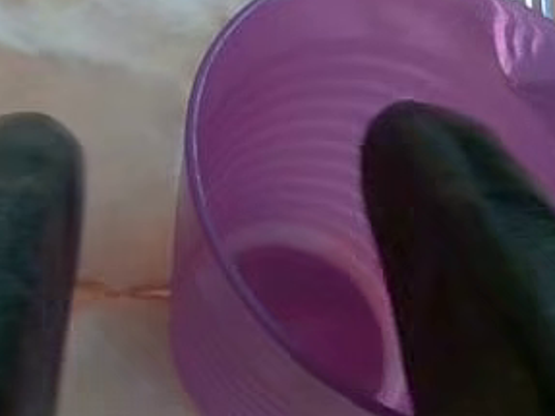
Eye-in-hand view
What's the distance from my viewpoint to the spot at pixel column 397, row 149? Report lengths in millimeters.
The camera is 99 millimeters from the spot at pixel column 397, row 149.
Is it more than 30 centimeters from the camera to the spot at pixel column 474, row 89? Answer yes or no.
No.
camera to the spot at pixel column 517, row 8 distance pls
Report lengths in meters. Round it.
0.13 meters.
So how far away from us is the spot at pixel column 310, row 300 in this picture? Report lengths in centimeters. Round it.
I'd estimate 19 centimeters.
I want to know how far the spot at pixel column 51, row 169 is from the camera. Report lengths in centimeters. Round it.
9 centimeters, roughly.
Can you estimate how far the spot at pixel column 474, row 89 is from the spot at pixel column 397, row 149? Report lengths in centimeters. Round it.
~5 centimeters
